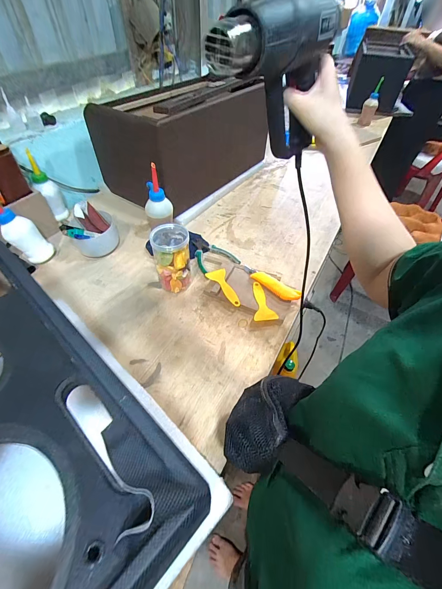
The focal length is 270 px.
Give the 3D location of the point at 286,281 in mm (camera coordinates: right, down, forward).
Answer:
(175, -35, 720)

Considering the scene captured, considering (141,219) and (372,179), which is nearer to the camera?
(372,179)

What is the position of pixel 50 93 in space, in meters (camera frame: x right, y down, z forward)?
(-0.554, -0.655, 0.881)

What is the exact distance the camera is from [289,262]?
78.4 centimetres

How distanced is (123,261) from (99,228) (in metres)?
0.106

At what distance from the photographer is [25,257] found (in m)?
0.727

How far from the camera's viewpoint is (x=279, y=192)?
1071 millimetres

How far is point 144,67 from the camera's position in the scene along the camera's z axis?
1.100 meters

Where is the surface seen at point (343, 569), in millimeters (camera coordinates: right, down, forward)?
(68, 152, 149)

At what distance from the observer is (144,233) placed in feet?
2.777

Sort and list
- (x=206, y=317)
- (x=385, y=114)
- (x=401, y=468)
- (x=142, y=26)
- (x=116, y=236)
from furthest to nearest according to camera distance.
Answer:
(x=385, y=114) > (x=142, y=26) > (x=116, y=236) > (x=206, y=317) > (x=401, y=468)

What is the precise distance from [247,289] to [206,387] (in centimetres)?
27.0

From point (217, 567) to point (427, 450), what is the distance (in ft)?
3.944

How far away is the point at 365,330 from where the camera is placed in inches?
66.00

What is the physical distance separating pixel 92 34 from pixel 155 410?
1205 mm

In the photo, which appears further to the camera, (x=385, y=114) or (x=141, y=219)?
(x=385, y=114)

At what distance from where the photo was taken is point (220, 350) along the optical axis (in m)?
0.587

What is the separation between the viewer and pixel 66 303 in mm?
644

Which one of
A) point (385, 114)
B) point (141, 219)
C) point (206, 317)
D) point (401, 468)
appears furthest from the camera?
point (385, 114)

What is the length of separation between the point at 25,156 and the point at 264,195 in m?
0.774

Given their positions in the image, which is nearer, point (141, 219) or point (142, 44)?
point (141, 219)

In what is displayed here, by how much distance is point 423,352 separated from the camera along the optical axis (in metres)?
0.187

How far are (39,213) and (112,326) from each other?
17.09 inches
